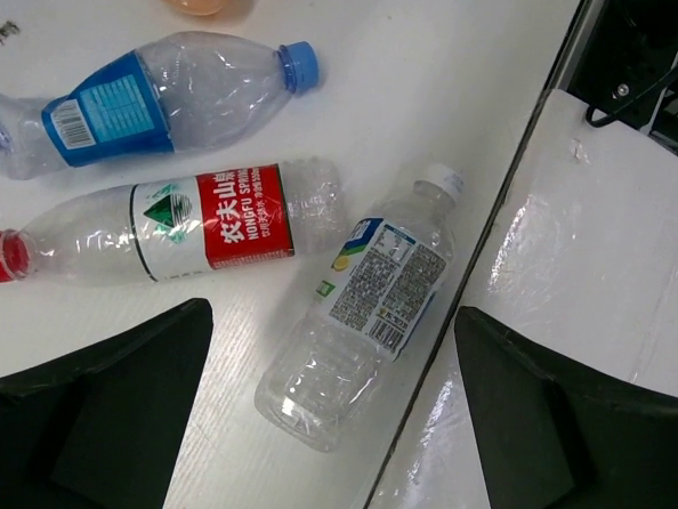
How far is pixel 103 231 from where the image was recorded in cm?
27.0

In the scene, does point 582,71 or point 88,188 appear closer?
point 88,188

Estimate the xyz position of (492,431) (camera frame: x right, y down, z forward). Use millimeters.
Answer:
(38, 44, 108)

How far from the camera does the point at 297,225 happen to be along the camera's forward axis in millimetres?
276

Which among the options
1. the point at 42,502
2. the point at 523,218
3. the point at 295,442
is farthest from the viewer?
the point at 523,218

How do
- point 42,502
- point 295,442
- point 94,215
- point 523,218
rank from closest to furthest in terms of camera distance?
point 42,502 → point 94,215 → point 295,442 → point 523,218

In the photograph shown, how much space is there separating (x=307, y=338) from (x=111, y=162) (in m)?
0.19

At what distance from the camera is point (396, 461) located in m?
0.31

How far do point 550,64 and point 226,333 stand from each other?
0.34 meters

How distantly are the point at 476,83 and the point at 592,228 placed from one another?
14.7 centimetres

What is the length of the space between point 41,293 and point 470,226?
311 mm

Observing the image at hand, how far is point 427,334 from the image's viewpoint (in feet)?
1.08

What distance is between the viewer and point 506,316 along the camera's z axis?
33.2cm

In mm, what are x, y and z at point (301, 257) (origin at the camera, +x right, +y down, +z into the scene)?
(-27, 2, 328)

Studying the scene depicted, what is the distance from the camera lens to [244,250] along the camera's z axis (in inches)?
10.88

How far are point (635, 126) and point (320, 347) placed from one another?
0.31 metres

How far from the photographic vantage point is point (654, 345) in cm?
34.1

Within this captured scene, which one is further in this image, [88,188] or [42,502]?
[88,188]

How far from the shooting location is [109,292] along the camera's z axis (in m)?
0.31

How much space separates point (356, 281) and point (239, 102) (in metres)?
0.16

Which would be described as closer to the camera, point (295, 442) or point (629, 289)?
point (295, 442)

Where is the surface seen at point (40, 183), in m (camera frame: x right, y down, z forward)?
(-0.211, -0.050, 0.319)

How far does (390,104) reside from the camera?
1.144 feet
